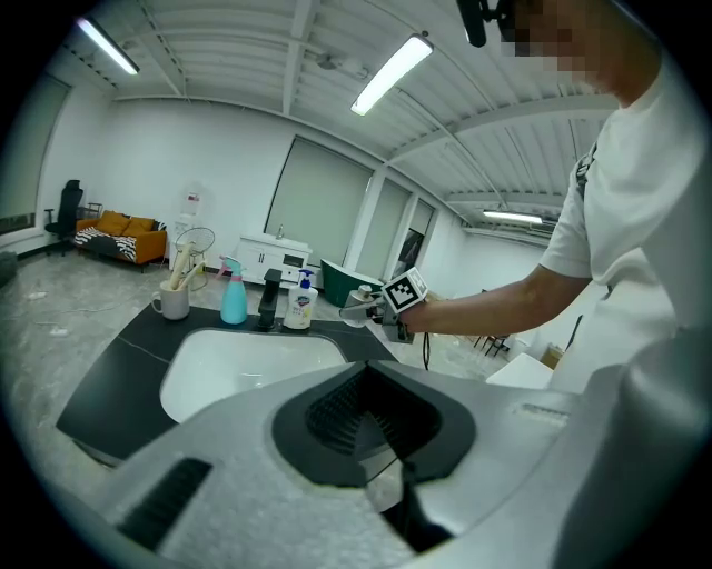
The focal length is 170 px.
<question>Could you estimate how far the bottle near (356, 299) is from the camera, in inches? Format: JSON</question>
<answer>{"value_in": 15.7}</answer>
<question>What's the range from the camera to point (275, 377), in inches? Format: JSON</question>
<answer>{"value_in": 13.4}</answer>
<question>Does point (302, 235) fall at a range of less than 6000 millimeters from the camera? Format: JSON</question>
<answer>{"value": true}</answer>
